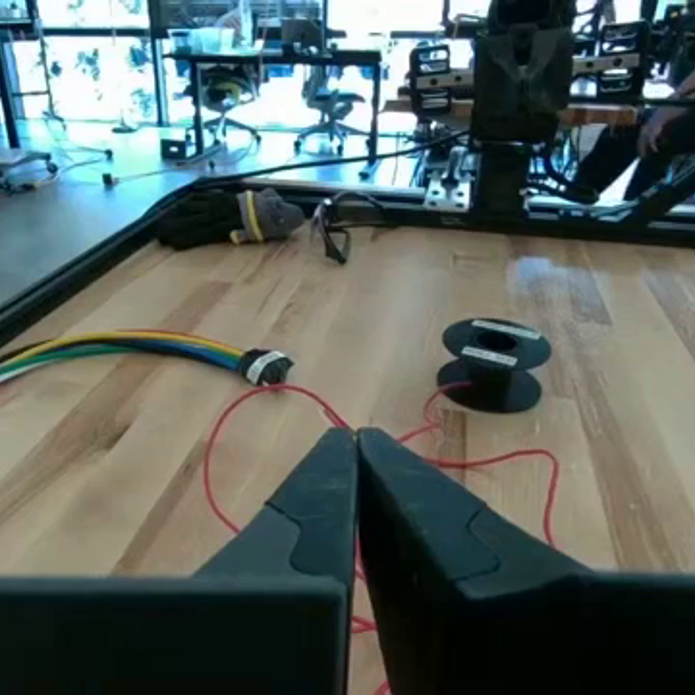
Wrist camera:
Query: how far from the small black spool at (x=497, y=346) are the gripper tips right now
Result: It's 306 mm.
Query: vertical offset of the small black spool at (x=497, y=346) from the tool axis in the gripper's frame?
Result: Move 75 mm down.
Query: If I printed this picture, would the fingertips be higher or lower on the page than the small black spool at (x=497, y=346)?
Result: The fingertips are lower in the picture.
